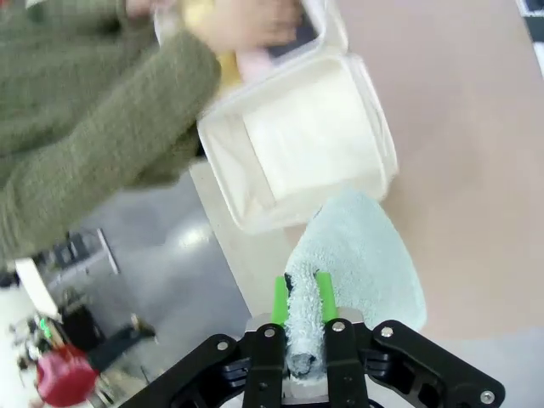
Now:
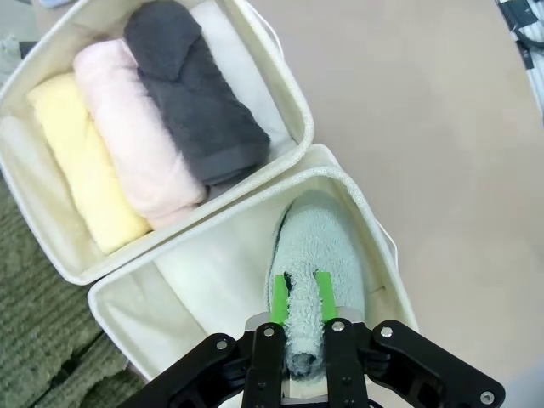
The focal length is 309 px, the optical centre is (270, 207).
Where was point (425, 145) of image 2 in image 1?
[432, 72]
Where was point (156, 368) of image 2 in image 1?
[225, 181]
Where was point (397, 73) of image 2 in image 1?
[415, 21]
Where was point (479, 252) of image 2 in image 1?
[476, 167]
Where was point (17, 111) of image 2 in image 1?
[174, 19]
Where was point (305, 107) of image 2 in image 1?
[324, 25]
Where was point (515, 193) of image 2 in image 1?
[512, 127]
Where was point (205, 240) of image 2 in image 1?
[279, 112]
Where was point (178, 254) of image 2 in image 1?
[261, 120]
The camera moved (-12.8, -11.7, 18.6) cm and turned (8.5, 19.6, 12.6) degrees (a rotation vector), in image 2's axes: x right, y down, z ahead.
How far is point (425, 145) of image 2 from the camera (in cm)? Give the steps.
In image 1: (432, 72)
Lens distortion: too large to triangulate
Depth ~ 33.6 cm
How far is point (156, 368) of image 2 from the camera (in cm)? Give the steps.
In image 1: (225, 181)
Lens distortion: too large to triangulate
Depth ~ 30.7 cm
